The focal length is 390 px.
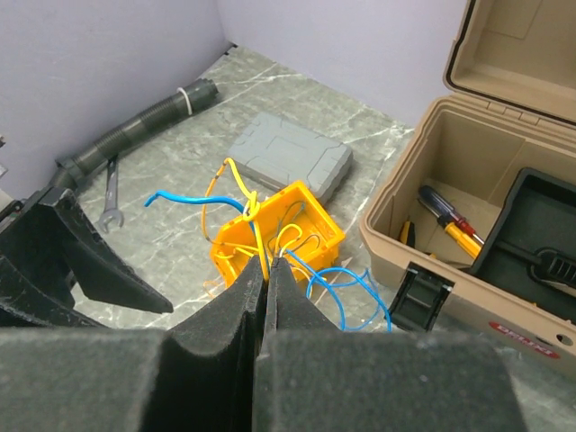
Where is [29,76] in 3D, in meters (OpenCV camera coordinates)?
(-0.423, -0.229, 0.626)

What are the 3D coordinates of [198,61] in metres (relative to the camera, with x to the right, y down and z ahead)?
(-0.204, -0.352, 0.884)

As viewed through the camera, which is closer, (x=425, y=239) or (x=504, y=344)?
(x=504, y=344)

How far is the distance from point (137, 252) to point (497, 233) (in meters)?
0.56

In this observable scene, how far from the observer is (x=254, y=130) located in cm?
69.7

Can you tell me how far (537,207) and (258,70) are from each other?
1.936 ft

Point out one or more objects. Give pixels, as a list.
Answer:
- red label (523,340)
- tan toolbox (472,315)

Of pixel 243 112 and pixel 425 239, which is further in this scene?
pixel 243 112

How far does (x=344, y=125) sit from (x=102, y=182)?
47.9 cm

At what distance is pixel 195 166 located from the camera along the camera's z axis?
74.0 centimetres

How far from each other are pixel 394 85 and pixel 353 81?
3.60 inches

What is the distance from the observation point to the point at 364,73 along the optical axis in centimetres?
69.9

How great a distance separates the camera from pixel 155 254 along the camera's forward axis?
0.66m

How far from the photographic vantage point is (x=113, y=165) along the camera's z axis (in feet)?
2.51

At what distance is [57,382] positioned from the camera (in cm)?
3.0

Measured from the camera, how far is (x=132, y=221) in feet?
2.30

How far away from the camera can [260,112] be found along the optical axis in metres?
0.71

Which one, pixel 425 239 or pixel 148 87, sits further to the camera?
pixel 148 87
